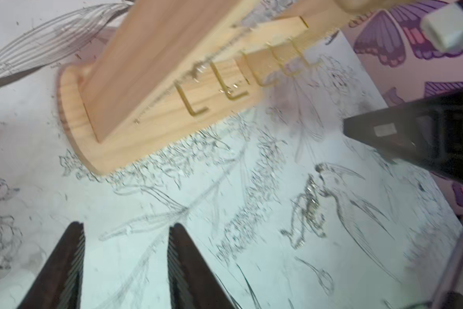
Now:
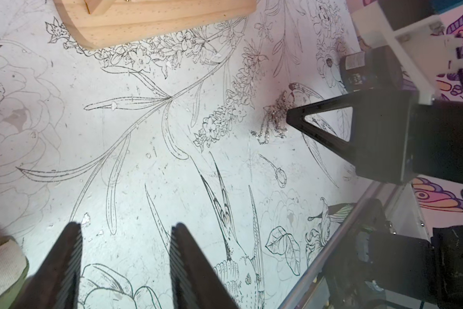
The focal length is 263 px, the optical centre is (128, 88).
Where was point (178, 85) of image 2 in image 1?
[193, 194]
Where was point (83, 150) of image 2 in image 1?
[99, 287]
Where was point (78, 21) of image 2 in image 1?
[89, 153]
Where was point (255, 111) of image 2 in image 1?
[281, 206]
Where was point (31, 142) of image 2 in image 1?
hidden
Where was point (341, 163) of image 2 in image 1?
[399, 251]
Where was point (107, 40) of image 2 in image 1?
[117, 162]
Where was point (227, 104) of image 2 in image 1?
[249, 203]
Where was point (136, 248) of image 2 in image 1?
out of view
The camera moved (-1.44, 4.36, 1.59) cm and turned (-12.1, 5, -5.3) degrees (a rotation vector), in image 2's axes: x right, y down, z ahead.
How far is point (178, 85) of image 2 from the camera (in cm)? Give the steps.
Same point in image 1: (193, 194)
Lens distortion: small, but non-square pixels can throw off triangulation
Depth ≈ 24.1 cm
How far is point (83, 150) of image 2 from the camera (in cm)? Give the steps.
Same point in image 1: (99, 287)
Lens distortion: small, but non-square pixels can throw off triangulation
Depth ≈ 18.2 cm
